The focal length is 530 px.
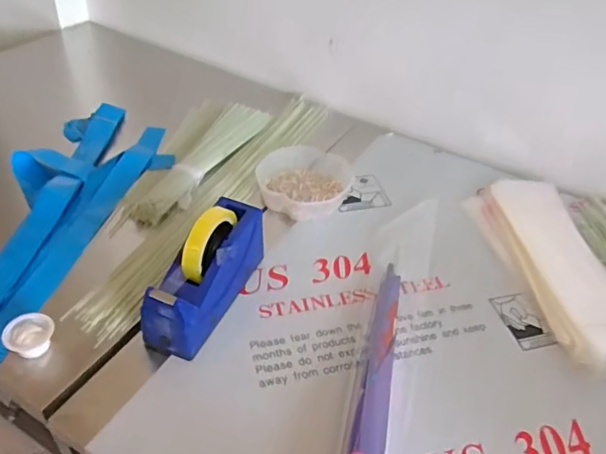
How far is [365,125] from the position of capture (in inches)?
43.04

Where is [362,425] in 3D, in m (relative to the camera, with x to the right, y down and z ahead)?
(0.063, 0.211, 0.565)

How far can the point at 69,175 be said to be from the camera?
33.24 inches

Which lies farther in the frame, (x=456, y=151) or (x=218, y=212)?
(x=456, y=151)

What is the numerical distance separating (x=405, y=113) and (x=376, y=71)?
4.07 inches

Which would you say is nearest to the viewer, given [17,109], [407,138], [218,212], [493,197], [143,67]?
[218,212]

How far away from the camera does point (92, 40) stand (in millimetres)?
1354

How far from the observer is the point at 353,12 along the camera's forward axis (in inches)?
40.17

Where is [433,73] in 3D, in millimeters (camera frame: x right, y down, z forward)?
(253, -298, 1028)

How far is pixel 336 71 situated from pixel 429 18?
201mm

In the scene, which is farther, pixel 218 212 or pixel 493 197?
pixel 493 197

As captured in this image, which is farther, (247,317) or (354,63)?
(354,63)

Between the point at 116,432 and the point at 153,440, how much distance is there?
0.040 metres

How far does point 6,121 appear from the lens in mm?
1359

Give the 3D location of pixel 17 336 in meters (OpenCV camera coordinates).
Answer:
(-0.329, 0.125, 0.609)

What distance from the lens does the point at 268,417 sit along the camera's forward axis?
60.6 cm

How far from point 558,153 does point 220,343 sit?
0.701 m

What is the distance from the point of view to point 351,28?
3.384 ft

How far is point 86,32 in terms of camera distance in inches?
52.38

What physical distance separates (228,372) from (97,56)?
1.070m

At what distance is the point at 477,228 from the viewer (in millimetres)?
848

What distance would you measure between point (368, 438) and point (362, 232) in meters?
0.349

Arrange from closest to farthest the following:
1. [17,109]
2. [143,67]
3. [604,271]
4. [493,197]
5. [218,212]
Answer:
[218,212], [604,271], [493,197], [17,109], [143,67]
